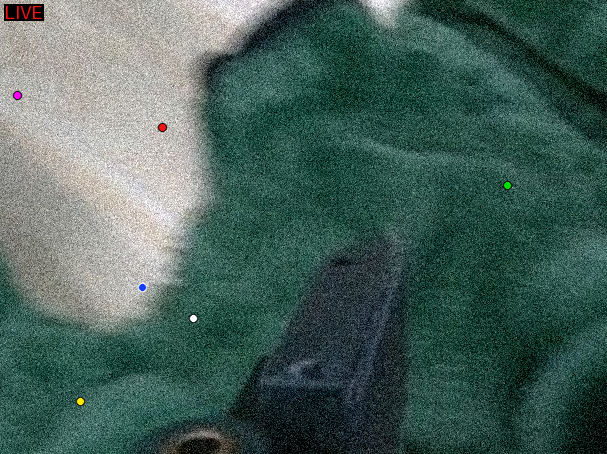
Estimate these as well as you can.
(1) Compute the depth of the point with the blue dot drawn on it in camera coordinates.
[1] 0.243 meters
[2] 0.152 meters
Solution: 1
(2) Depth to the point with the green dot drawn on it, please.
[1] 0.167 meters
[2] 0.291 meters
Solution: 1
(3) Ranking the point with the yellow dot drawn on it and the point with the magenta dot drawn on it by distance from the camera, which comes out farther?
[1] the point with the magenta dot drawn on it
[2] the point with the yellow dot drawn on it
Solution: 1
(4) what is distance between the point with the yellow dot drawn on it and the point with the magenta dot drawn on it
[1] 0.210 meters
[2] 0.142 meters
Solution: 2
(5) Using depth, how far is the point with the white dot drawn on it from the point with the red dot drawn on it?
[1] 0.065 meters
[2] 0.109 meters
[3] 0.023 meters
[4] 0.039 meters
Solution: 2
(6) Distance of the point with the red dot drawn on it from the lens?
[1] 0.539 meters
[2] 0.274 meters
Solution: 2
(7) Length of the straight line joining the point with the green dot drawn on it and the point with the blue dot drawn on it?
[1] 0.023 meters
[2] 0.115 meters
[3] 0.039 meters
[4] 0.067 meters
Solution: 2
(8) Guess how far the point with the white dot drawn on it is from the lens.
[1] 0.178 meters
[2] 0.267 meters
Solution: 1
